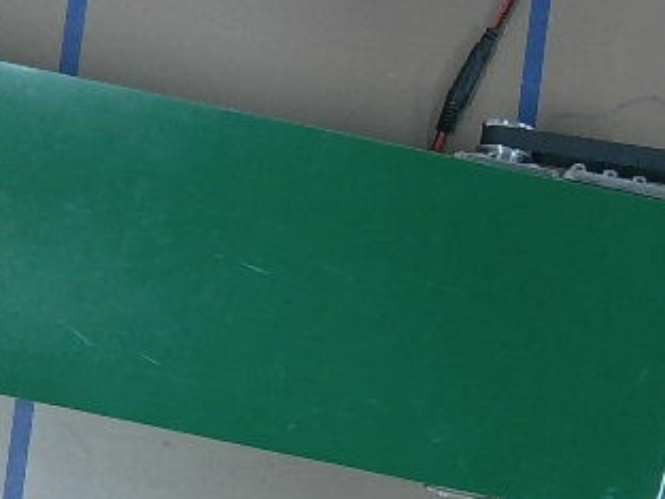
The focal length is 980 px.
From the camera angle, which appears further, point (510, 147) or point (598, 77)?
point (598, 77)

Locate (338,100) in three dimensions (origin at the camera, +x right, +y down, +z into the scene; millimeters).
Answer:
(4, -78, 531)

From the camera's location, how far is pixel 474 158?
462 millimetres

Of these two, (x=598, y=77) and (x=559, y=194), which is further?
(x=598, y=77)

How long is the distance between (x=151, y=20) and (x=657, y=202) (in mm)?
278

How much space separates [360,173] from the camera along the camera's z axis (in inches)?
17.98

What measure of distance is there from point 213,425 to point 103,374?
2.20 inches

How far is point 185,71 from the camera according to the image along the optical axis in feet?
1.754

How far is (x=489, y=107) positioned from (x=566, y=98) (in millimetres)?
41

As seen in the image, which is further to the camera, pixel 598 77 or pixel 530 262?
pixel 598 77

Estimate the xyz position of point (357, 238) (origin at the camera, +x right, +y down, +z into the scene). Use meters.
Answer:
(0.012, -0.005, 0.454)

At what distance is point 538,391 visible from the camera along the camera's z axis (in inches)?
17.47

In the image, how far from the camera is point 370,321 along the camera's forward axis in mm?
450

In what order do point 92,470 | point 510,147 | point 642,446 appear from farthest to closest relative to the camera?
point 92,470 > point 510,147 > point 642,446

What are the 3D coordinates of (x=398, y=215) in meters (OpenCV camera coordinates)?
(0.030, -0.015, 0.454)

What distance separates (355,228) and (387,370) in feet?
0.220

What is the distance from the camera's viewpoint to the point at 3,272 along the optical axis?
45.9 centimetres

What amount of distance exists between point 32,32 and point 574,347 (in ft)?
1.070

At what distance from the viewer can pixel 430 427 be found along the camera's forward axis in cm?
44.4

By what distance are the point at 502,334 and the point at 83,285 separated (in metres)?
0.194

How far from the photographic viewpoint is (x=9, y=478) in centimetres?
51.7

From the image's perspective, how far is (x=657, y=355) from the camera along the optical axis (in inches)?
17.44

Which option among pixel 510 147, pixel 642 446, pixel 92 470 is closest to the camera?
pixel 642 446
